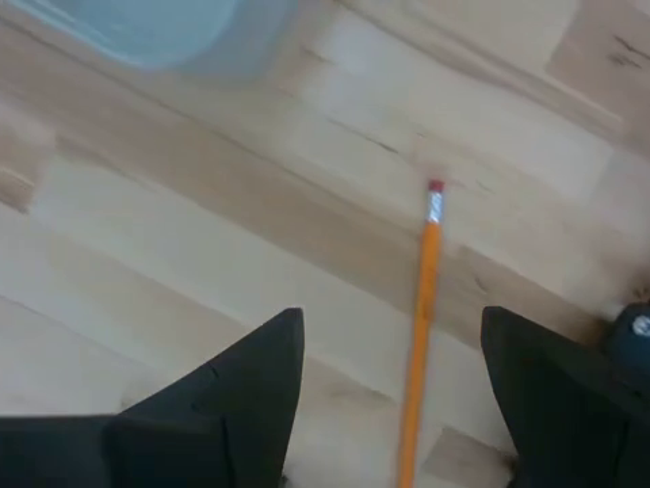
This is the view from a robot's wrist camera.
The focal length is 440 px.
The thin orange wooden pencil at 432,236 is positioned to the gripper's right.
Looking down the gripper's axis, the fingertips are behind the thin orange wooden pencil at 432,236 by 10.6 cm.
